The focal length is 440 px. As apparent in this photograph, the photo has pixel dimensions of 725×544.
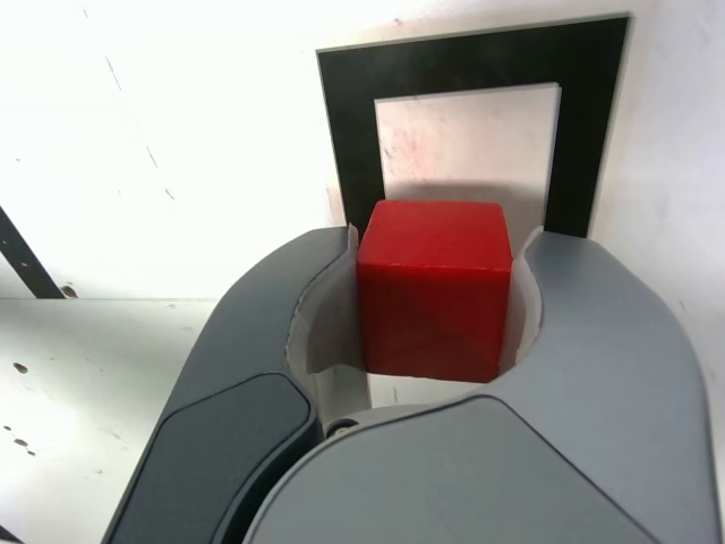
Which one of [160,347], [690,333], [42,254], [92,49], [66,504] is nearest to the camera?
[92,49]

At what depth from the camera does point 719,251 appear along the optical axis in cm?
17.0

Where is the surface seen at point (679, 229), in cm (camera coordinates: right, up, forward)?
(12.2, 1.6, 16.7)

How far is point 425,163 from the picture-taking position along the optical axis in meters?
0.17

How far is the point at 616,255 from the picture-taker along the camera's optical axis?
17.8 cm

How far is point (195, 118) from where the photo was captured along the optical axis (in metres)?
0.17

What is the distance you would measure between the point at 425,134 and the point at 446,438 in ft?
0.41

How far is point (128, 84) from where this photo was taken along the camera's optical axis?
0.545 ft

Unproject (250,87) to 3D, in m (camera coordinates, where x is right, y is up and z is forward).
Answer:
(-0.039, 0.067, 0.160)

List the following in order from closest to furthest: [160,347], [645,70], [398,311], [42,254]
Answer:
[398,311] → [645,70] → [42,254] → [160,347]

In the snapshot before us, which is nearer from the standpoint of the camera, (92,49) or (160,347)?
(92,49)

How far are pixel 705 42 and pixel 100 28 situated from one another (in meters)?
0.20

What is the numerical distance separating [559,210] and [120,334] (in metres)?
0.24

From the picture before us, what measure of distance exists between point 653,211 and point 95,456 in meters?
0.42

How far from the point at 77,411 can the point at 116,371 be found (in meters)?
0.08

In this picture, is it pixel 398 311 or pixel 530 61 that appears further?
pixel 530 61

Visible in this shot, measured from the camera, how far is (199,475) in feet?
0.20

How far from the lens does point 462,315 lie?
0.372 ft

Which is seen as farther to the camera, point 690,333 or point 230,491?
point 690,333

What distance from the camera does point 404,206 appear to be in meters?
0.14

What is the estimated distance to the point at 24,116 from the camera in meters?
0.18

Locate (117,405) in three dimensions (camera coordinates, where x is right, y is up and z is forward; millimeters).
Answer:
(-171, -94, 310)

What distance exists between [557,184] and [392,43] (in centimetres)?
7.9
